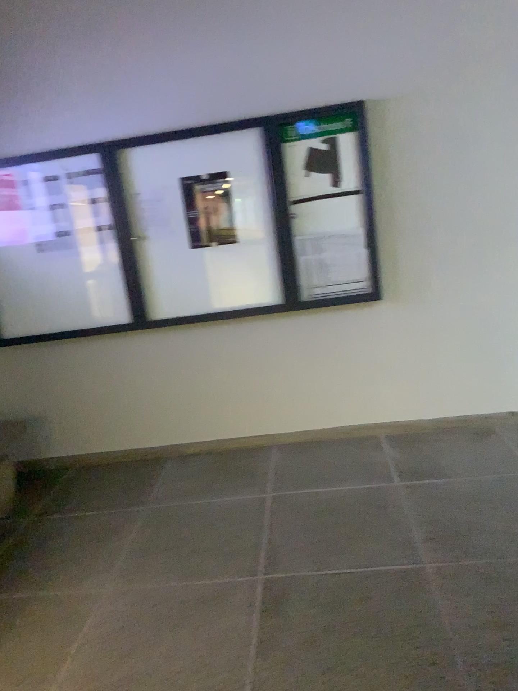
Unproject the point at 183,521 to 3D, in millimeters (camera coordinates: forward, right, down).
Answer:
(2906, -377, 928)

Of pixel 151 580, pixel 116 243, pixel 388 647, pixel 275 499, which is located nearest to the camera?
pixel 388 647

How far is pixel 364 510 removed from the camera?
2.77m

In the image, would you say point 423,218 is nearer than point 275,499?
No

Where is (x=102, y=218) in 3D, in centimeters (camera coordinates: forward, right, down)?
(347, -94, -72)

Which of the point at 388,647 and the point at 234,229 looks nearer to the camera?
the point at 388,647

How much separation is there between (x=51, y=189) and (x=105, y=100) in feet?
2.03

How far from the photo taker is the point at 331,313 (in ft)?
11.5

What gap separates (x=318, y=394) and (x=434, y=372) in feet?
2.39

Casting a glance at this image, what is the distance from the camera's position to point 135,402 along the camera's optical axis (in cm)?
373

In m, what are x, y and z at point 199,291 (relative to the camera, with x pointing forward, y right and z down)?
(3.54, -0.36, -0.29)

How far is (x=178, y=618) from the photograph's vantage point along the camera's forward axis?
2195mm

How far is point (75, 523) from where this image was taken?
302 centimetres

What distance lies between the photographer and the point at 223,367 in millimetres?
3643

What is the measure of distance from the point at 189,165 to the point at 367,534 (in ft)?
7.37

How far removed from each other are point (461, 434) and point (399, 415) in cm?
39

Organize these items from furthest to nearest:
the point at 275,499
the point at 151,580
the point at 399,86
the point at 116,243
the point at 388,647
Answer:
the point at 116,243, the point at 399,86, the point at 275,499, the point at 151,580, the point at 388,647

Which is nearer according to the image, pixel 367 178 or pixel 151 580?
pixel 151 580

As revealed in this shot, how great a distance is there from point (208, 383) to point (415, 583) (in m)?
1.86

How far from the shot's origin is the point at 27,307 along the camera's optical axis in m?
3.65

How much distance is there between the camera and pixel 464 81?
3160mm

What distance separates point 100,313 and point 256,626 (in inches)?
85.6

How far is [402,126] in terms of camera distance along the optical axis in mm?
3242
